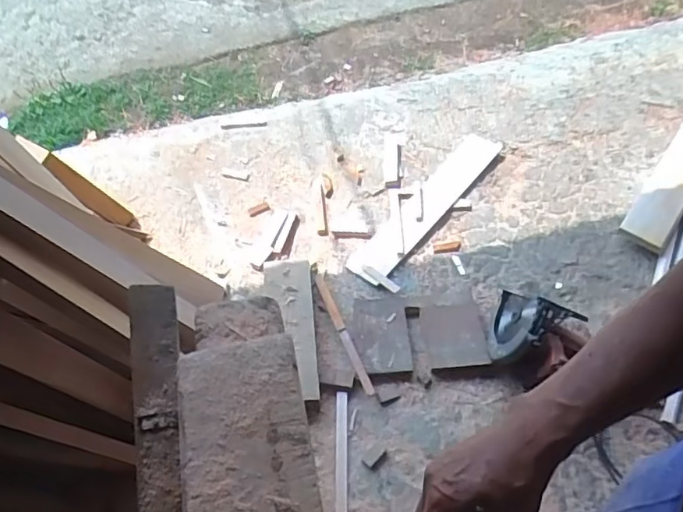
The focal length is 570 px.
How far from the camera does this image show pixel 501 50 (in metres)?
2.143

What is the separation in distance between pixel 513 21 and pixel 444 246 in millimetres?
1177

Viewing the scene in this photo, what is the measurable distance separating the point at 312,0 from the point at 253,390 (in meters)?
2.096

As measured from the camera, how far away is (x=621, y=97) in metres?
1.856

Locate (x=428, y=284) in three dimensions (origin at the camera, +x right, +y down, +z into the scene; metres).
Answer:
(0.229, 0.074, 1.514)

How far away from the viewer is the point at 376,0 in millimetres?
2330

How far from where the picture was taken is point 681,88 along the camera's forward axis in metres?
1.885

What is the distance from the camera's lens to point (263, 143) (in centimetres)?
180.9

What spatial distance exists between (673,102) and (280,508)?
72.97 inches

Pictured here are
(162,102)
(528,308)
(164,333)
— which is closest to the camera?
(164,333)

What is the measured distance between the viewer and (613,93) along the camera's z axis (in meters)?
1.865

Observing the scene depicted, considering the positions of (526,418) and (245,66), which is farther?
(245,66)

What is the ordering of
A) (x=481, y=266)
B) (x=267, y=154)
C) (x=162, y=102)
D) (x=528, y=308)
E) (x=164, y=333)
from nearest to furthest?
(x=164, y=333) → (x=528, y=308) → (x=481, y=266) → (x=267, y=154) → (x=162, y=102)

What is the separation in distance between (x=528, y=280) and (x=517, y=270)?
4.8 centimetres

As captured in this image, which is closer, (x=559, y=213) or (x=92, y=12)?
(x=559, y=213)

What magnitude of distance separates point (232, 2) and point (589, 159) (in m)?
1.508

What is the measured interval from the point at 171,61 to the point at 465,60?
43.76 inches

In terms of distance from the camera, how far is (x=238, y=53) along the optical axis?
85.84 inches

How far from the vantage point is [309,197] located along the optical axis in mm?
1685

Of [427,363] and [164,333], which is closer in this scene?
[164,333]

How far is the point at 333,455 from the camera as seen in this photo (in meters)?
1.292

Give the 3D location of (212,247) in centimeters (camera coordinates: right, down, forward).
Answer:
(-35.8, -2.4, 157.8)

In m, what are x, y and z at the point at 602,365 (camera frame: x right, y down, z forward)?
(0.192, 0.081, 0.425)
